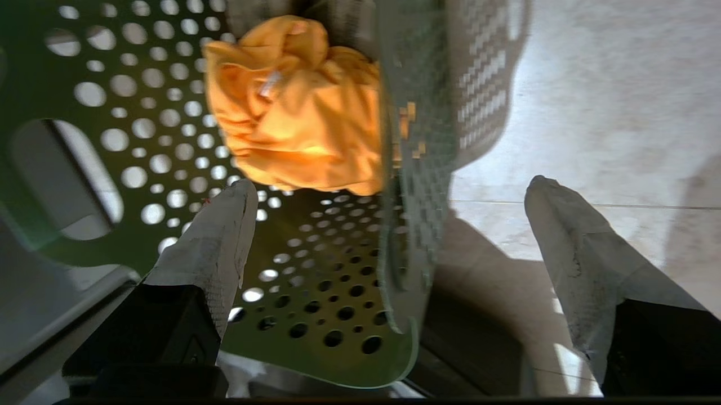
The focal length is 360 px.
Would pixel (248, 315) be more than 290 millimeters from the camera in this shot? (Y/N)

Y

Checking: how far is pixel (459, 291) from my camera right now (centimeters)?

61.0 centimeters

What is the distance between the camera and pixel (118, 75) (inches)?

12.4 inches

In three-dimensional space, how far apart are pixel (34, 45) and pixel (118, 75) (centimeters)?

5.7 centimeters

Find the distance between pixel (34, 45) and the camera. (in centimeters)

26.5 centimeters

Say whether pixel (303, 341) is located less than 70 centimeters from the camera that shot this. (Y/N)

Y

